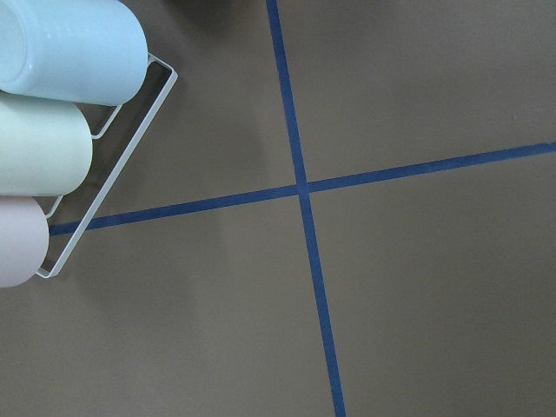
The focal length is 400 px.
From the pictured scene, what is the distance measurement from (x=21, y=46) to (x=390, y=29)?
30.7cm

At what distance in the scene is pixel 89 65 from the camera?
0.264 meters

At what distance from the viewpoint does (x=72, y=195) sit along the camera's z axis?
1.270 ft

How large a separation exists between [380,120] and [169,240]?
23.1cm

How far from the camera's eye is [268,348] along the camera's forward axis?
38.6 cm

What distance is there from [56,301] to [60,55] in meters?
0.245

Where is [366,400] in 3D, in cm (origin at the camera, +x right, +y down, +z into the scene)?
(8.4, 18.1, 38.5)

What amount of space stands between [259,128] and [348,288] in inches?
6.91

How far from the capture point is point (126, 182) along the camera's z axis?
38.8 centimetres

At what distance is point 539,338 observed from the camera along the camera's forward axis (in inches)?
15.03

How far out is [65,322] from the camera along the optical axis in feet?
1.278

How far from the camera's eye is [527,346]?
0.382 metres

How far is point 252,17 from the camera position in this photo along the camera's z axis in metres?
0.387

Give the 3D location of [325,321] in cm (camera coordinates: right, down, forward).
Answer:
(4.5, 10.5, 38.5)

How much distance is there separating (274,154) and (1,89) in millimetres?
218

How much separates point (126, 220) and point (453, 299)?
320 millimetres

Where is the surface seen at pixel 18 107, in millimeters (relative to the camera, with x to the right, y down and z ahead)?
(-168, -67, 261)

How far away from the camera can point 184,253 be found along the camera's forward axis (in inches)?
15.26
